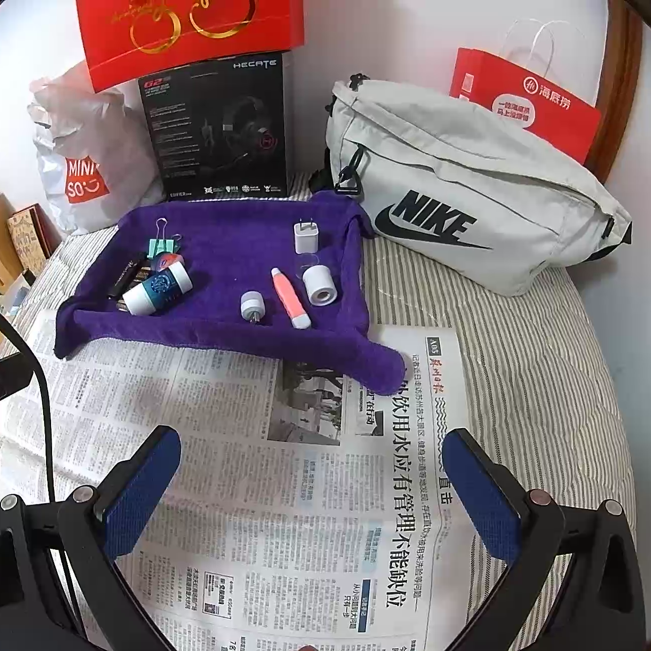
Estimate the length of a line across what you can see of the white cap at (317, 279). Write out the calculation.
Real size ≈ 4.2 cm
Edges: (313, 265), (326, 305)
Size in pixels = √((326 − 313)² + (305 − 265)²) = 42 px
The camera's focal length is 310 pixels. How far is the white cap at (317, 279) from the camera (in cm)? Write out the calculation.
Distance from the camera = focal length × real size ÷ size in pixels = 310 × 4.2 ÷ 42 = 31.0 cm
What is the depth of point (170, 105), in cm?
30.3
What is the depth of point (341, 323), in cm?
26.6
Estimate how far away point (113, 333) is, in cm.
28.8
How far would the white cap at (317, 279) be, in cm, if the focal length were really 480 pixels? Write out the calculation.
Distance from the camera = focal length × real size ÷ size in pixels = 480 × 4.2 ÷ 42 = 48.0 cm
